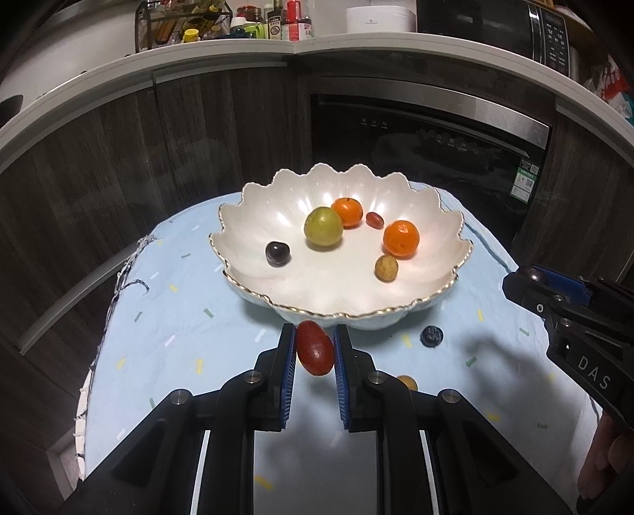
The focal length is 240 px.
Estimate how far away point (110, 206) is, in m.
0.35
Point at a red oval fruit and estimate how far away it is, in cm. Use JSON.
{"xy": [316, 351], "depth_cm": 10.5}
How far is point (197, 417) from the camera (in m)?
0.06
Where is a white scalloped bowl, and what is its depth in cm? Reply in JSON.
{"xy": [333, 287], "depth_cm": 25.8}
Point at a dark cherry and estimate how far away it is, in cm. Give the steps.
Pixel: (278, 252)
Edges: (265, 253), (290, 253)
Apparent span = 290 − 265 = 25 px
Physical span ≈ 2.8 cm
Depth = focal length × physical span / apparent span = 240 × 2.8 / 25 = 26.9 cm
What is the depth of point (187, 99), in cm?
36.1
